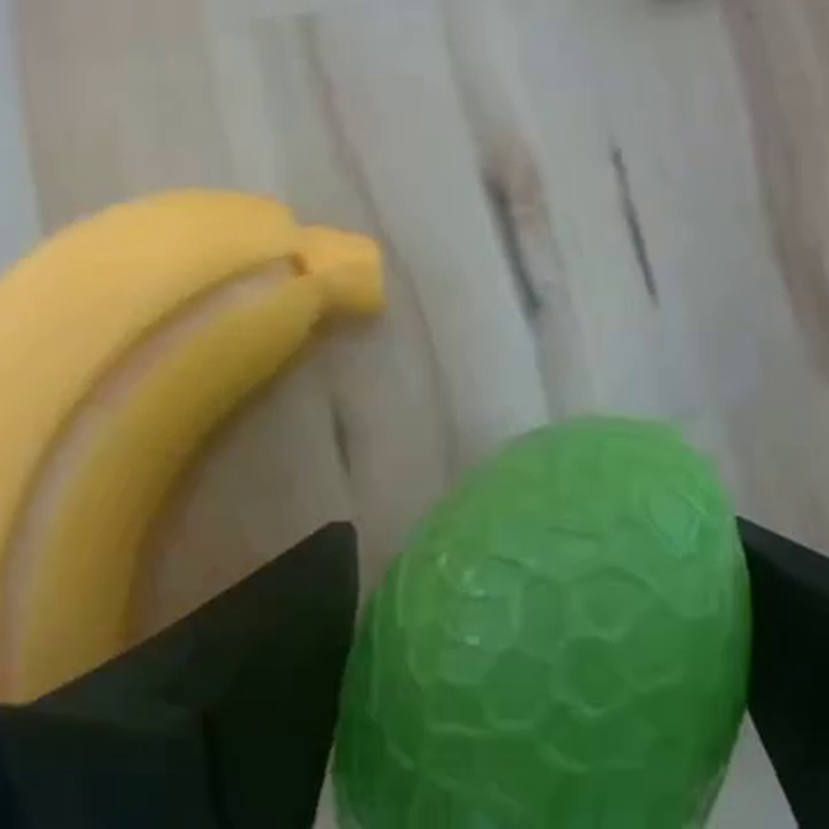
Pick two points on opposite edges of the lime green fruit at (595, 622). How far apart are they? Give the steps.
Real size ≈ 4.5 cm
Endpoints: (358, 622), (749, 622)
Apparent size = 749 − 358 = 391 px
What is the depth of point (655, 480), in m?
0.087
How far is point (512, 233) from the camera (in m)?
0.128
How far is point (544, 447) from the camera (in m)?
0.092
